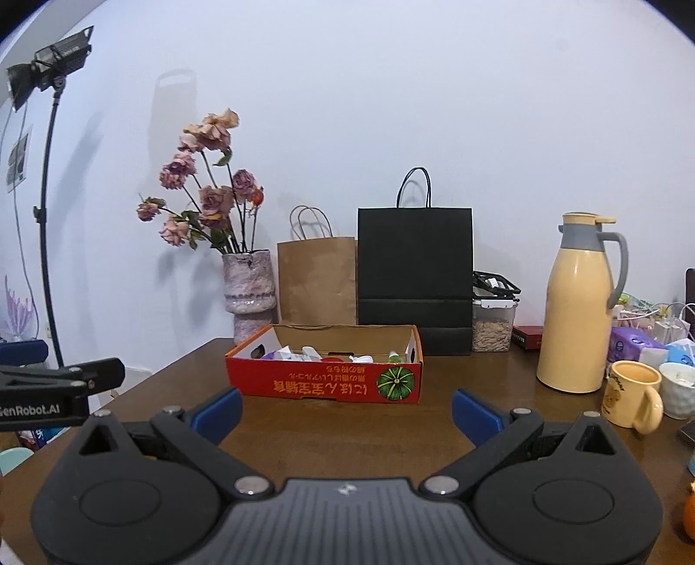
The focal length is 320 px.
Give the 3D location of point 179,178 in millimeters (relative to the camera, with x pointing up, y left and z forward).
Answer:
(338, 421, 673)

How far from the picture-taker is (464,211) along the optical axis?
25.40 inches

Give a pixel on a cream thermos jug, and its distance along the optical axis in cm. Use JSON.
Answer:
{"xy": [577, 304], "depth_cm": 44.6}

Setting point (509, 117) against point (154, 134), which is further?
point (154, 134)

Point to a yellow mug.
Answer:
(632, 398)

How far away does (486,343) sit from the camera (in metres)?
0.707

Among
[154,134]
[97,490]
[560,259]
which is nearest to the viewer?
[97,490]

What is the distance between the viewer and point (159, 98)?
793 mm

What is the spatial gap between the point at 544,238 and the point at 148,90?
4.566 feet

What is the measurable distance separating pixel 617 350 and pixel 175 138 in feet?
4.339

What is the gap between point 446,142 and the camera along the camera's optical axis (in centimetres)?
71.5

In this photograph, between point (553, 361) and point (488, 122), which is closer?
point (553, 361)

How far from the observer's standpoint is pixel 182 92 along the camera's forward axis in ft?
2.556

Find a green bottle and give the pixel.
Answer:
(394, 358)

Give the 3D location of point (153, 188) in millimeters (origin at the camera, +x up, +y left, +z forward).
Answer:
(416, 647, 871)

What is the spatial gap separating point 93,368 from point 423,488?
183 millimetres

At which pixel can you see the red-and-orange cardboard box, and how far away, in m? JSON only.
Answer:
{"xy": [326, 384], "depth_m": 0.514}

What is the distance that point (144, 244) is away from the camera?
92.3cm

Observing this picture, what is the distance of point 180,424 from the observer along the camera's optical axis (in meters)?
0.077

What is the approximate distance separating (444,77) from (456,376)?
76.3 centimetres

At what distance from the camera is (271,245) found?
2.796 feet
